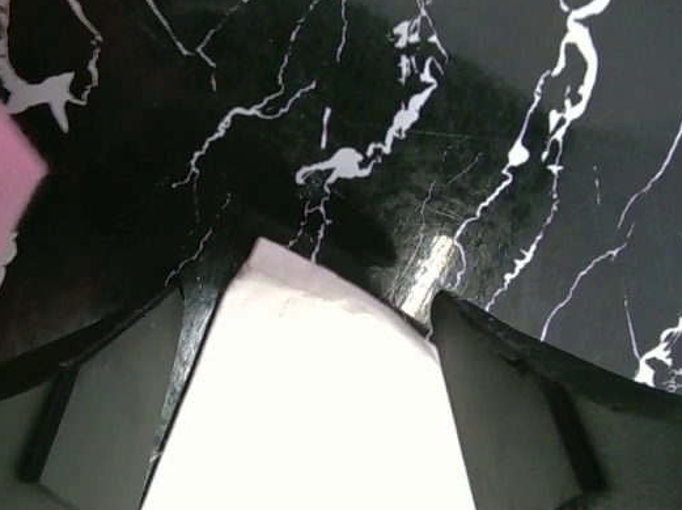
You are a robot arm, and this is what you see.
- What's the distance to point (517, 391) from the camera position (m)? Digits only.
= 0.09
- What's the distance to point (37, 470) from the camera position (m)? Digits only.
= 0.07
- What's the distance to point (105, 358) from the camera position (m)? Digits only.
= 0.10
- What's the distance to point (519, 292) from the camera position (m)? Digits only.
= 0.18
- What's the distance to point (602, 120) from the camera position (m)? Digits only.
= 0.17
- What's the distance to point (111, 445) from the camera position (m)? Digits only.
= 0.10
